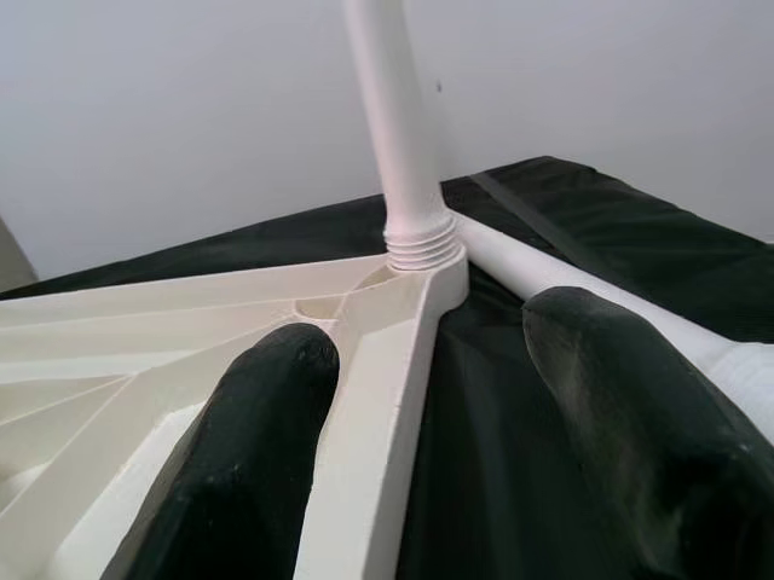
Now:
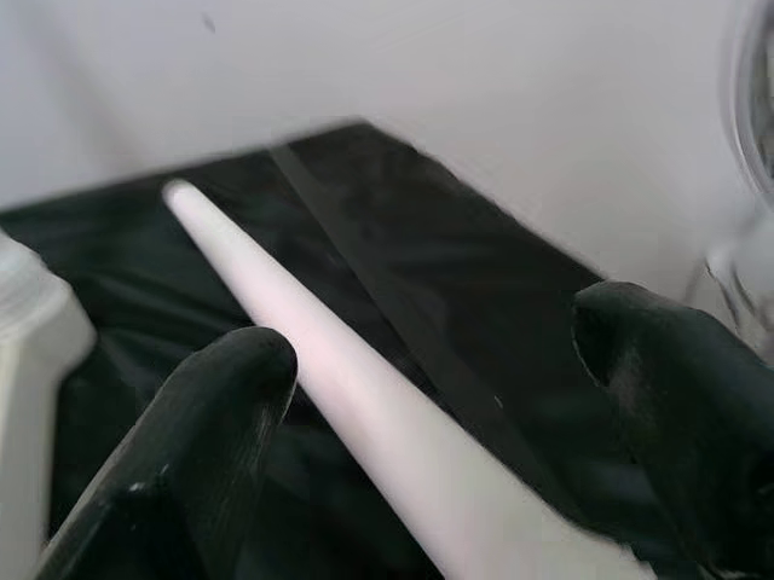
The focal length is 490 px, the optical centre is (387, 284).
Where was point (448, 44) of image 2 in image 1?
[618, 114]
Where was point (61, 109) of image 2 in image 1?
[340, 176]
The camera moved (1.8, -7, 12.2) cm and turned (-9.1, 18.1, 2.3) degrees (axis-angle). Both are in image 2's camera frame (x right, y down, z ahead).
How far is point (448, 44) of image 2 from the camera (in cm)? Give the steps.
Match in image 1: (618, 114)
Lens distortion: small
Without the rotation = (618, 114) rotated by (9.1, -18.1, -2.3) degrees = (449, 35)
Shift in y = 35 − 44 = -9 px, too small to triangulate
Depth ≈ 43.8 cm
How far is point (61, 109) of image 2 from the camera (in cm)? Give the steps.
Match in image 1: (340, 176)
Lens distortion: small
Without the rotation = (340, 176) rotated by (9.1, -18.1, -2.3) degrees = (159, 82)
Shift in x = 159 − 61 = 98 px
Pixels from centre = 159 − 387 = -228 px
Depth = (focal length × move right − pixels from centre × move ahead) / shift = (490 × 1.8 − (-228) × 12.2) / 98 = (882 − (-2781.6)) / 98 = 3663.6 / 98 = 37.4 cm
